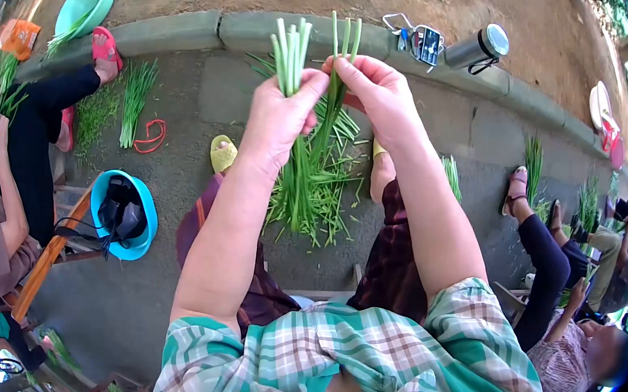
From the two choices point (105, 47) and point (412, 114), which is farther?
point (105, 47)

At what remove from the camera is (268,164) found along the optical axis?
0.813ft

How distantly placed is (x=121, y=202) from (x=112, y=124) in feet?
1.081

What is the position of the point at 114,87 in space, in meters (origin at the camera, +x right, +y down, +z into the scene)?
(-0.816, -0.430, 0.711)

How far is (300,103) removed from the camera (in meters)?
0.248

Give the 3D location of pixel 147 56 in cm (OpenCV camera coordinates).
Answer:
(-62.8, -52.1, 68.2)

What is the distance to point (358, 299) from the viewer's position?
1.485ft

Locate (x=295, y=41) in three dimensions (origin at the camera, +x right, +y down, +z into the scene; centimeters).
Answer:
(-1.8, -16.5, 23.3)

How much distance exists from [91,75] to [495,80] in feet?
4.792

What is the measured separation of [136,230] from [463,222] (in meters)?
0.940

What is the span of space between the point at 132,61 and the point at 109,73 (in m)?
0.119

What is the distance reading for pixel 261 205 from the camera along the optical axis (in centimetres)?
27.3

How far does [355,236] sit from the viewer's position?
2.746ft

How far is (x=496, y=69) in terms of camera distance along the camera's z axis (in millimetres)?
664

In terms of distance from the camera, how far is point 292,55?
0.240 meters

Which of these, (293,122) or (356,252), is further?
(356,252)

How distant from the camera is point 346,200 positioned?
811 millimetres

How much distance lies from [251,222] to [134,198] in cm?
72.1

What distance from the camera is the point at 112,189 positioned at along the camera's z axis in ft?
2.255

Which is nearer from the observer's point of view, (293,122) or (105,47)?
(293,122)

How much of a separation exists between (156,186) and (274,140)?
0.753m
